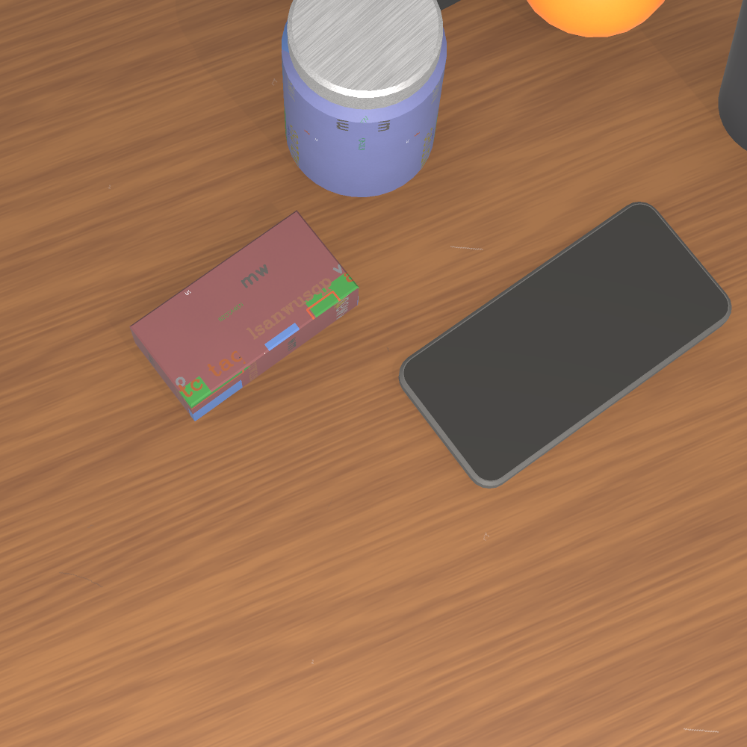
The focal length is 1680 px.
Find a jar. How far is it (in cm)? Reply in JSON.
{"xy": [362, 90], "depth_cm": 69.0}
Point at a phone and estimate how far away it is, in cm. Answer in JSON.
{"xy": [563, 343], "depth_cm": 76.4}
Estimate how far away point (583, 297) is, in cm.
77.1
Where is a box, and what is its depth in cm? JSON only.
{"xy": [245, 314], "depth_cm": 74.5}
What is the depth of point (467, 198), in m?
0.792
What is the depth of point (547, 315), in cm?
76.8
